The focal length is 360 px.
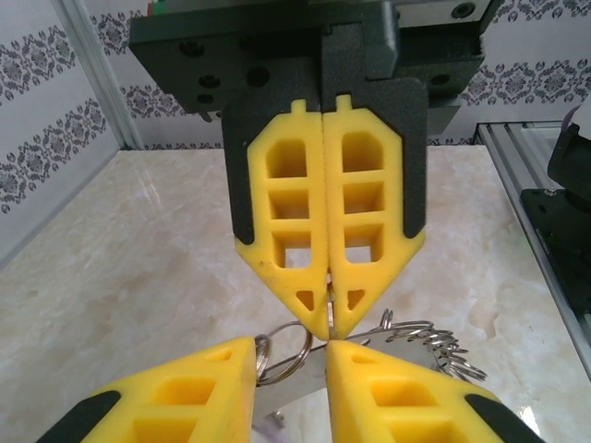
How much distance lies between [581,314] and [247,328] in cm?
33.9

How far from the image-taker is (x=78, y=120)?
698 millimetres

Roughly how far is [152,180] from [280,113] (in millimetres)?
613

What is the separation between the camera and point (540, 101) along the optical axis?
2.030ft

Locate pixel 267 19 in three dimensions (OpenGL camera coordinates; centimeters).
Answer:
(-0.6, 5.3, -9.3)

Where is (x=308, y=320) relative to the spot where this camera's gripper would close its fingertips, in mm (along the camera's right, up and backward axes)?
(5, 8, -6)

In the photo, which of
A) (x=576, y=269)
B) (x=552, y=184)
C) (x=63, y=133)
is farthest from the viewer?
(x=63, y=133)

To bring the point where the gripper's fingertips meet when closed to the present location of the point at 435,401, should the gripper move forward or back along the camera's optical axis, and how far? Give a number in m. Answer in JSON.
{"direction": "back", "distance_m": 0.030}

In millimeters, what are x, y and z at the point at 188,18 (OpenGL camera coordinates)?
(-27, 55, -95)

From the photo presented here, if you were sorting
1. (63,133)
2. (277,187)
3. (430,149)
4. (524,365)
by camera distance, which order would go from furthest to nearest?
1. (63,133)
2. (430,149)
3. (524,365)
4. (277,187)

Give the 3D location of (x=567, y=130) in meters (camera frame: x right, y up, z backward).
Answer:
(0.271, 0.092, -0.350)

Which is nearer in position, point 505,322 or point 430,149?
point 505,322

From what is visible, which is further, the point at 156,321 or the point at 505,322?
the point at 156,321

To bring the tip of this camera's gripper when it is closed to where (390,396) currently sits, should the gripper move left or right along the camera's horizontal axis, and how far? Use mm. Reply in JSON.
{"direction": "right", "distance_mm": 20}

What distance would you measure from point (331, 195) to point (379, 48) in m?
0.038

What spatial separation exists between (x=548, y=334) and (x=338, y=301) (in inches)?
13.87

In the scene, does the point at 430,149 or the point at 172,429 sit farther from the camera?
the point at 430,149

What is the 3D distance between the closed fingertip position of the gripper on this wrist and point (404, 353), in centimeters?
5.0

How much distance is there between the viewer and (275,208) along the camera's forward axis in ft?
0.334

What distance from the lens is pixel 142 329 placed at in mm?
408

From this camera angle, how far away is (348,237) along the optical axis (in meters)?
0.102

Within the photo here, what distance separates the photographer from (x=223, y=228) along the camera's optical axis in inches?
20.73

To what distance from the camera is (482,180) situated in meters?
0.537

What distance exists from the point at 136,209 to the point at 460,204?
0.495 m

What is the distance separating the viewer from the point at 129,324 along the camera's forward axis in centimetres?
41.6

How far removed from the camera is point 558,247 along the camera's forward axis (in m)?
0.412

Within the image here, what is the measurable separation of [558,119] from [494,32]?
7.97 inches
